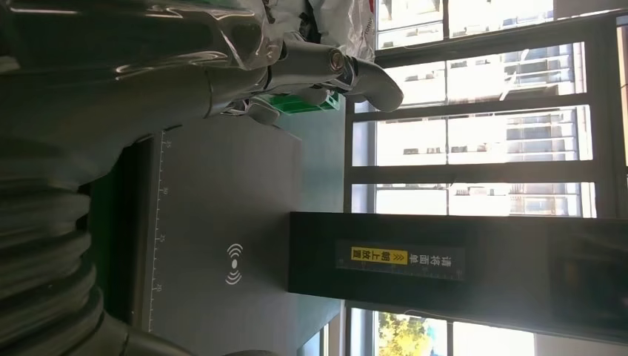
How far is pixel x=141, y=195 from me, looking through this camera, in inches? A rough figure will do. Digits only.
11
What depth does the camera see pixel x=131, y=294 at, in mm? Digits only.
283
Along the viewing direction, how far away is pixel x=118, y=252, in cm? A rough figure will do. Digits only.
29
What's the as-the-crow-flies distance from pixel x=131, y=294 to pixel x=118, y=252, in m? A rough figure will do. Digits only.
0.04
